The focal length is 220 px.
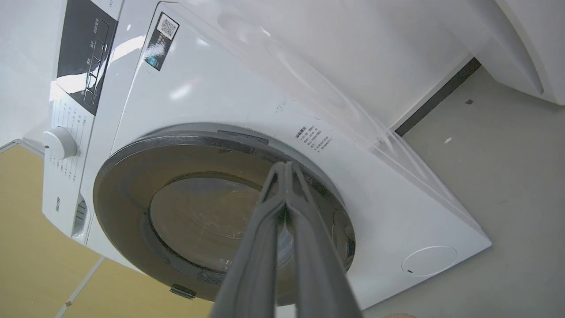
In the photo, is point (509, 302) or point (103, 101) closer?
point (103, 101)

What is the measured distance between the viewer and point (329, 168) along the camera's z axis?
341 mm

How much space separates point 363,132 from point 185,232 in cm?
44.7

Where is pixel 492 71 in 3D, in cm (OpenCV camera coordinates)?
(55.7, -22.7, 54.9)

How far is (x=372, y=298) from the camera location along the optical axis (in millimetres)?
554

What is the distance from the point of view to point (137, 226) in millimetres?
424

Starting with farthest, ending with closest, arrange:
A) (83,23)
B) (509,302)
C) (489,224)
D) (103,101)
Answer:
(489,224) → (509,302) → (103,101) → (83,23)

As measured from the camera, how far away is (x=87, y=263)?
0.864 meters

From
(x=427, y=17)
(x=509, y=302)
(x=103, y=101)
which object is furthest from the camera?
(x=427, y=17)

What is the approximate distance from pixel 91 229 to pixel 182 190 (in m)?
0.259

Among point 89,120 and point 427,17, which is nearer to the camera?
point 89,120

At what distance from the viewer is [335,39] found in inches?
26.94

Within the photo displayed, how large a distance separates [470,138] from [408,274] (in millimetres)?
430

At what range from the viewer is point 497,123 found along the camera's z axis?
1.847 ft

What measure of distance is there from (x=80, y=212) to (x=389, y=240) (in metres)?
0.657

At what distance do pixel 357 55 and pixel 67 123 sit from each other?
2.473 feet

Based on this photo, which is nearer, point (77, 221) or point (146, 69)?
point (146, 69)

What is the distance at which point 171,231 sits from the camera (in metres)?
0.484

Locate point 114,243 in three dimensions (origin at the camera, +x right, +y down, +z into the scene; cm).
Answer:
(-34.0, 17.5, 43.0)

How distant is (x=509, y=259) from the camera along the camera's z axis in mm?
406

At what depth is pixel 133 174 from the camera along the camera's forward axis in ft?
1.100

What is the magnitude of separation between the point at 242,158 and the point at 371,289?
486 mm

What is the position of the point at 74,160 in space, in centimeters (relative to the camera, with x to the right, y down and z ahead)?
(-37.5, 0.6, 37.9)
